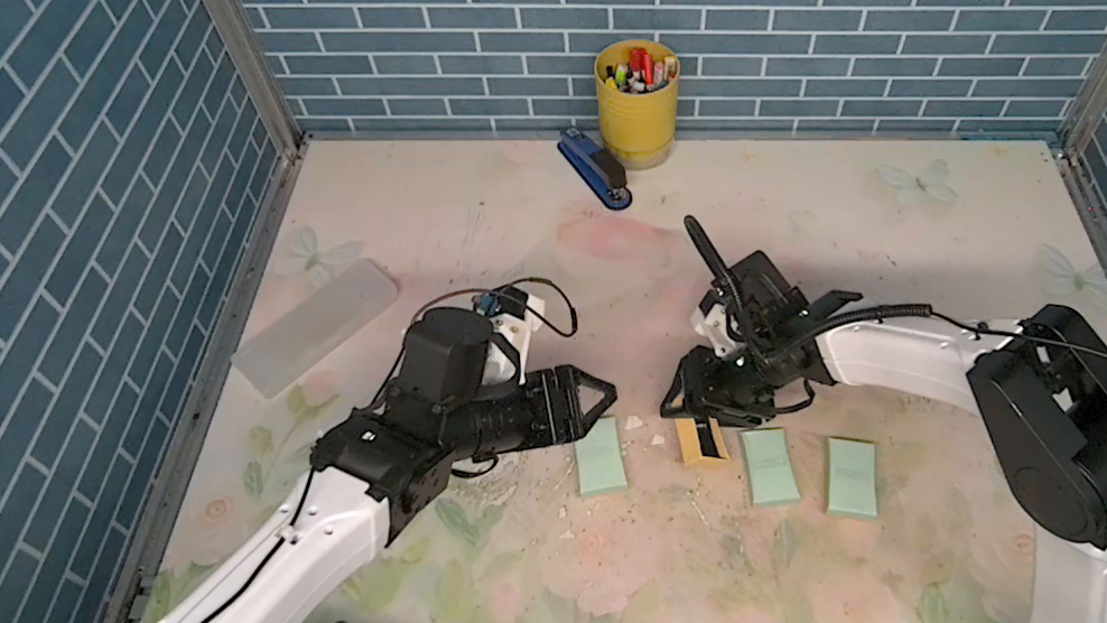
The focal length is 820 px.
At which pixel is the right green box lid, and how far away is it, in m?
(852, 464), 0.891 m
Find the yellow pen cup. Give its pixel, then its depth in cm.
(638, 80), 114.6 cm
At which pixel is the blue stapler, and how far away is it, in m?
(603, 173), 1.134 m
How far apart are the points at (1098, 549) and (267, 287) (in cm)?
95.6
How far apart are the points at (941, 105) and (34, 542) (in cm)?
119.8
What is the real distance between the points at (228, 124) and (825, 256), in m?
0.832
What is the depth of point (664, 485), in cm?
90.5
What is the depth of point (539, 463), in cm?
91.3
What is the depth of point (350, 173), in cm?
121.9
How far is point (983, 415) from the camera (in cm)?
53.5
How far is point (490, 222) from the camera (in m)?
1.131
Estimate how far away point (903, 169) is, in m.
1.207
